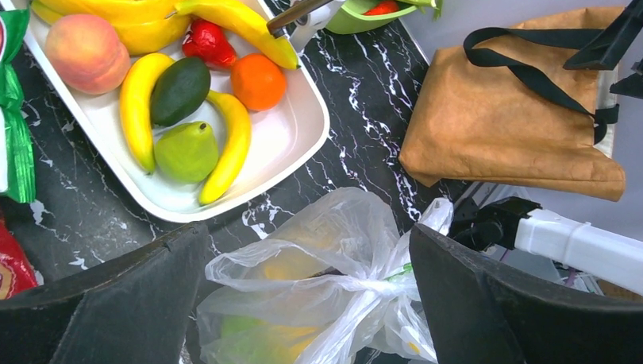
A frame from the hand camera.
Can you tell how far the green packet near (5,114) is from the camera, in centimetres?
approx. 28.1 centimetres

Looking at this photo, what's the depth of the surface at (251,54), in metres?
approx. 0.462 metres

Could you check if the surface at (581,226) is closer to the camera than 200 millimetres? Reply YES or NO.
NO

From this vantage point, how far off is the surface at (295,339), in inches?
approx. 10.4 inches

